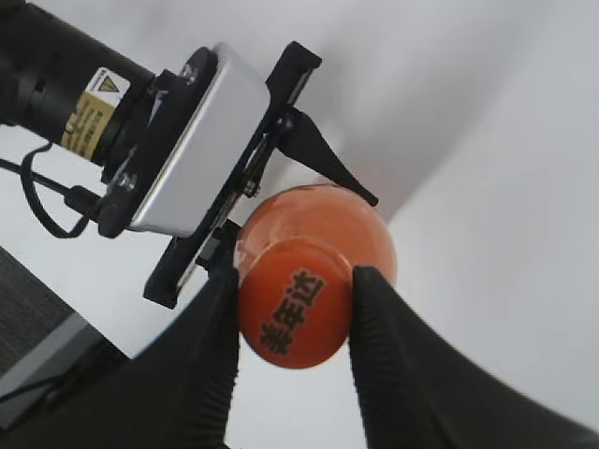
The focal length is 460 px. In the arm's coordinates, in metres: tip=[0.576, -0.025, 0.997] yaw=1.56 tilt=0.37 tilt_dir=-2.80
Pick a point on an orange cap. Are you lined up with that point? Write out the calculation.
Orange cap: pixel (295, 313)
Where the gripper would land: (297, 303)
Error right in the image ≈ 0.001 m
Error up in the image ≈ 0.001 m
Image right, in the arm's axes = (cos(yaw), sin(yaw)) = (cos(1.56), sin(1.56)) = (0.011, 1.000)
Image up, in the arm's axes = (-sin(yaw), cos(yaw)) = (-1.000, 0.011)
Move = error right · image right + error up · image up = 0.001 · (0.011, 1.000) + 0.001 · (-1.000, 0.011) = (-0.001, 0.001) m
New position = tip + move = (0.576, -0.025) + (-0.001, 0.001) = (0.575, -0.024) m
Length of the move = √((-0.001)² + 0.001²) = 0.001 m
Lined up (within 0.02 m)? 0.001 < 0.02, so yes
